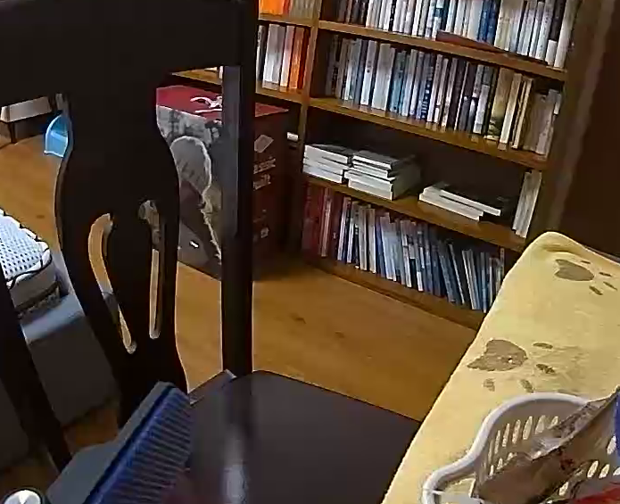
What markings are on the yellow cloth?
Brown paw prints.
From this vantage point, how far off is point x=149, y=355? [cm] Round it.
64 cm.
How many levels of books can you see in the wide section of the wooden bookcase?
There are four levels of books in view.
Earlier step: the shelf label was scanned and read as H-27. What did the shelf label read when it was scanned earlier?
The shelf label read H-27.
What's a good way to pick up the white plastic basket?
Grip its rim and keep it level.
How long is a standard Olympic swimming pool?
An Olympic swimming pool is 50 metres long.
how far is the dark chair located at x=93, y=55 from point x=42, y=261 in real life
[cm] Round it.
74 cm.
